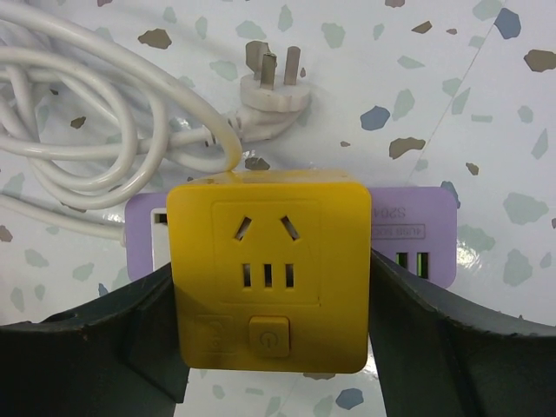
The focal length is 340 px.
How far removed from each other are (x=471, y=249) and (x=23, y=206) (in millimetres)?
261

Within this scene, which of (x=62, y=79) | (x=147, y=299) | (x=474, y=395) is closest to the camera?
(x=474, y=395)

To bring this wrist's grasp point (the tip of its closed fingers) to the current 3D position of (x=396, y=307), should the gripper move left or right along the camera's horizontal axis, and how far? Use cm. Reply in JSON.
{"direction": "right", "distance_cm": 3.5}

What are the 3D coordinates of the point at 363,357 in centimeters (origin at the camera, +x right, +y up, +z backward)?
(2.4, -4.4, -10.4)

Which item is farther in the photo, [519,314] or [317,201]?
[519,314]

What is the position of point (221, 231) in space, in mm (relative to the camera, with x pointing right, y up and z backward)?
(-19, -5, -100)

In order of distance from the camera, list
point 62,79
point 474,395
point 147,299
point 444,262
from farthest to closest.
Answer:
point 62,79, point 444,262, point 147,299, point 474,395

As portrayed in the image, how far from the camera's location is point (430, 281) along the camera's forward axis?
153 millimetres

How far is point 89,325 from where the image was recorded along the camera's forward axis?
0.215 ft

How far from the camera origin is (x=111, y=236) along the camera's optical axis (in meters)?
0.199

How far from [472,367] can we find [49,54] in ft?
0.661

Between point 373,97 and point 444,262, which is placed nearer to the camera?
point 444,262

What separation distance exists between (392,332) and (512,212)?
0.391 ft

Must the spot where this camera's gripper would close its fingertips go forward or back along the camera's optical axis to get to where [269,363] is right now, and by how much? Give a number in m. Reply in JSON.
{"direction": "back", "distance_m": 0.043}

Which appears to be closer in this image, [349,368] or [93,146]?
[349,368]

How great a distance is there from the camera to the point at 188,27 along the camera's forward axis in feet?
0.625

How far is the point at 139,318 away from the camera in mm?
84

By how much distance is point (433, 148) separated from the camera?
0.593ft

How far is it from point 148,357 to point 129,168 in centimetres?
9.8

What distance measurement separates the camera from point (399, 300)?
99 millimetres

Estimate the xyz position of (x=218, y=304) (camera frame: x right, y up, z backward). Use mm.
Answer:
(-20, -28, -104)

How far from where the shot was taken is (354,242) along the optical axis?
0.098 metres

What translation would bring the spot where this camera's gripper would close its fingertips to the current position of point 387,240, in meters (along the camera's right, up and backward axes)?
(0.047, 0.006, -0.005)

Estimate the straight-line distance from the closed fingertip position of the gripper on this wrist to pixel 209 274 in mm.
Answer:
52

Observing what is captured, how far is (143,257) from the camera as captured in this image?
0.169m

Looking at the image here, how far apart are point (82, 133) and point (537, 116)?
0.251 m
